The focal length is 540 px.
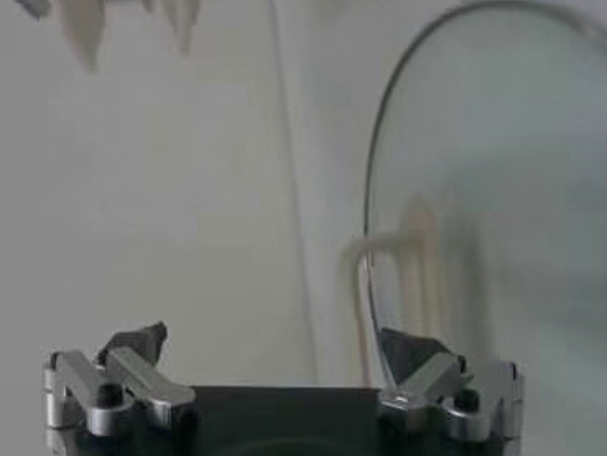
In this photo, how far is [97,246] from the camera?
59.9cm

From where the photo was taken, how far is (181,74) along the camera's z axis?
611 mm

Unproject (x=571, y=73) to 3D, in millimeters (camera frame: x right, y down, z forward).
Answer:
(97, -57, 205)

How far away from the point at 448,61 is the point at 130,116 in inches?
16.79

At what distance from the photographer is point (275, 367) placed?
64.6 cm

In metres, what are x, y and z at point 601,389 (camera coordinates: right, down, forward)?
(0.112, 0.061, 0.219)

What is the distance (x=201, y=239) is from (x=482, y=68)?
16.94 inches

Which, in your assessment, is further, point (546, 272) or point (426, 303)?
point (426, 303)

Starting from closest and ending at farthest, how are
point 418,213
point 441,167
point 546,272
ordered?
1. point 546,272
2. point 441,167
3. point 418,213

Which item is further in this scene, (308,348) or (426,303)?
(308,348)

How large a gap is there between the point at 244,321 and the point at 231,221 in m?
0.118

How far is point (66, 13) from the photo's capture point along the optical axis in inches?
10.22

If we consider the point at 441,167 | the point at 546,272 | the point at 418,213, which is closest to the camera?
the point at 546,272

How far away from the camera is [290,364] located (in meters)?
0.649

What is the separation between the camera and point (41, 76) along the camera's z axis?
1.902 feet

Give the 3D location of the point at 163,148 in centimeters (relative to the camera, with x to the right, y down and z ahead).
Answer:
(-16.3, -9.1, 61.0)

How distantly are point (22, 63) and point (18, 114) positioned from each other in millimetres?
58

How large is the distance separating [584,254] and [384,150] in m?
0.172

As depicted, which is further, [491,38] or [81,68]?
[81,68]

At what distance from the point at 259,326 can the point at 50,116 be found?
0.341 metres

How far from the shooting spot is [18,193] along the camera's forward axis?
1.902 feet

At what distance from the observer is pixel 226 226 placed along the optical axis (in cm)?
62.7

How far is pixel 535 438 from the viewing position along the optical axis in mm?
263
